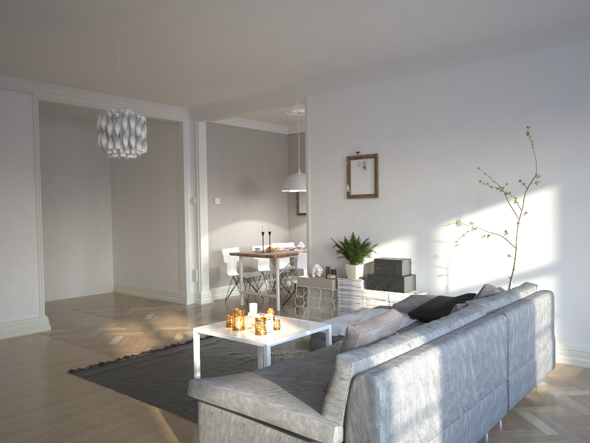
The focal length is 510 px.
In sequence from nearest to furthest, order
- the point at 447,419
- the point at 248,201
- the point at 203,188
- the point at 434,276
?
the point at 447,419 < the point at 434,276 < the point at 203,188 < the point at 248,201

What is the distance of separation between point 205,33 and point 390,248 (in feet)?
9.06

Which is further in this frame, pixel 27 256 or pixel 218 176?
pixel 218 176

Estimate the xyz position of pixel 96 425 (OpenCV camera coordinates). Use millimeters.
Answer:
(-1238, 1220, 3188)

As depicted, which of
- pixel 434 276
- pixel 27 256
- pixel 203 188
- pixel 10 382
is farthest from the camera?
pixel 203 188

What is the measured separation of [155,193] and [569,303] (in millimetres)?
5747

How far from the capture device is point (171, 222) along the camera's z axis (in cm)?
753

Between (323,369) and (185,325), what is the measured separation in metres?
3.49

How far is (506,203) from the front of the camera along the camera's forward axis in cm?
458

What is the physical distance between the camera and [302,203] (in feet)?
28.9

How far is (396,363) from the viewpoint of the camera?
2080mm

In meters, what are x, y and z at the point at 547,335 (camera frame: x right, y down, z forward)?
(1.83, 0.77, 3.70)

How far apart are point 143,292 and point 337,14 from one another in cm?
561

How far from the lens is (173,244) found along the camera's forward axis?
754cm

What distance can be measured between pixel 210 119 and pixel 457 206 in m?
3.78

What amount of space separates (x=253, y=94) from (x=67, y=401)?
164 inches

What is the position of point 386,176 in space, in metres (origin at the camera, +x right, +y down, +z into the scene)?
(0.96, -0.56, 5.35)

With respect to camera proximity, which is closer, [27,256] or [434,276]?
[434,276]

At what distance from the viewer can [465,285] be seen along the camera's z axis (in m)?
4.85

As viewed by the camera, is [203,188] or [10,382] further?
[203,188]

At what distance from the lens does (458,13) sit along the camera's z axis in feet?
12.6

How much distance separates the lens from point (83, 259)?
8.22 m

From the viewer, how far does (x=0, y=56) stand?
187 inches
